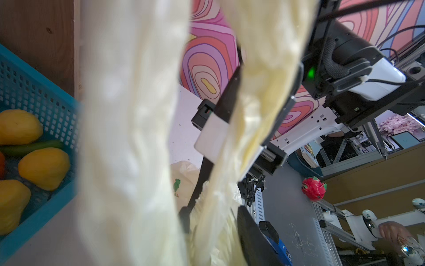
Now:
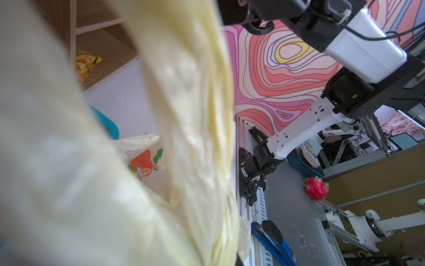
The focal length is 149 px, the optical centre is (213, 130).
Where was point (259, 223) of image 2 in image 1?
[257, 223]
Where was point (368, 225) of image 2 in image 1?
[365, 224]
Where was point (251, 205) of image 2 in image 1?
[249, 205]
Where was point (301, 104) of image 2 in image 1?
[301, 106]
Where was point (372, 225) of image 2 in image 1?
[369, 225]
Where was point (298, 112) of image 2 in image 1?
[298, 113]
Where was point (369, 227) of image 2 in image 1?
[366, 226]
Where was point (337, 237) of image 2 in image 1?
[334, 236]
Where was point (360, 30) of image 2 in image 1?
moved
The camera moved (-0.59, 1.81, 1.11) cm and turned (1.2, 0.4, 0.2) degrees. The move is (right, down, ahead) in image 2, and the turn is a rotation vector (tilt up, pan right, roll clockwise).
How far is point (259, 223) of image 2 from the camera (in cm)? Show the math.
In image 1: (257, 223)
Lens distortion: small, but non-square pixels can throw off triangulation
Depth: about 46.3 cm
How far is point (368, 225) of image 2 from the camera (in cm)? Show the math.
In image 1: (365, 224)
Lens distortion: small, but non-square pixels can throw off triangulation
Depth: about 75.1 cm
